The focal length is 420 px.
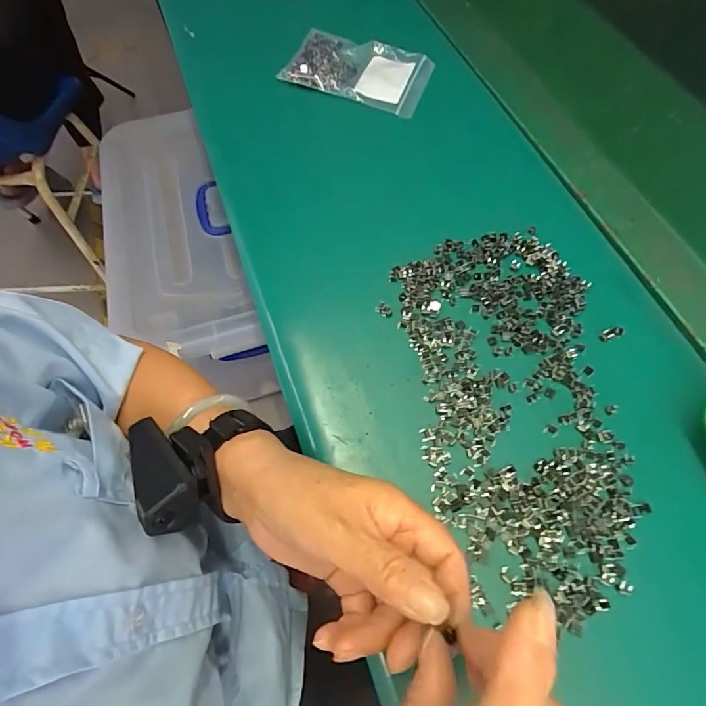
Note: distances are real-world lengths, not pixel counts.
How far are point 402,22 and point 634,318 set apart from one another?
80.0 centimetres

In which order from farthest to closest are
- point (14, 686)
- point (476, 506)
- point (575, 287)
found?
point (575, 287), point (476, 506), point (14, 686)

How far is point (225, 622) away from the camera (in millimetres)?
339

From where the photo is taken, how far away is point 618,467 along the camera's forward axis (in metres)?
0.28

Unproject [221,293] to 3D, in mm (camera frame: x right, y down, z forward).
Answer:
(-242, -109, 786)

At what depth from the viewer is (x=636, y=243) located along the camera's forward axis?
0.36 metres

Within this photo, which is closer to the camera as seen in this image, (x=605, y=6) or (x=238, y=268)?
(x=238, y=268)

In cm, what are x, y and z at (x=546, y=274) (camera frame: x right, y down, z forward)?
(15.7, -6.4, 34.5)

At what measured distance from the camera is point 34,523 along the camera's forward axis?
0.614ft

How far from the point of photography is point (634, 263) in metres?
0.35

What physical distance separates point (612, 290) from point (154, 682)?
40.1 cm

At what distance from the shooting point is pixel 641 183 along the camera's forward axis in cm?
41.1

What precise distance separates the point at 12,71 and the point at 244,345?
0.81m

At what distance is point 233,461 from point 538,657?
0.573 ft

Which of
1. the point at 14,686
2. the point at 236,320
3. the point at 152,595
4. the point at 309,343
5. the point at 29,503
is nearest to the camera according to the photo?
the point at 14,686

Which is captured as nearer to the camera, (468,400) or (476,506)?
(476,506)

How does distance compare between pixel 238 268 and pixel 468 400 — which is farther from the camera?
pixel 238 268

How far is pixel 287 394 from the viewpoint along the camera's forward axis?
321mm

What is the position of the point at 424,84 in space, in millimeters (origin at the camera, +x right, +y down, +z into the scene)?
(79, -296, 469)

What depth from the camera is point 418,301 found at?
33.8 cm

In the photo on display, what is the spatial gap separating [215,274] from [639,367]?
0.69 metres

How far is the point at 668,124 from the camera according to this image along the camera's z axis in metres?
0.44

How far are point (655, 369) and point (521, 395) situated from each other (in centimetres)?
10.3
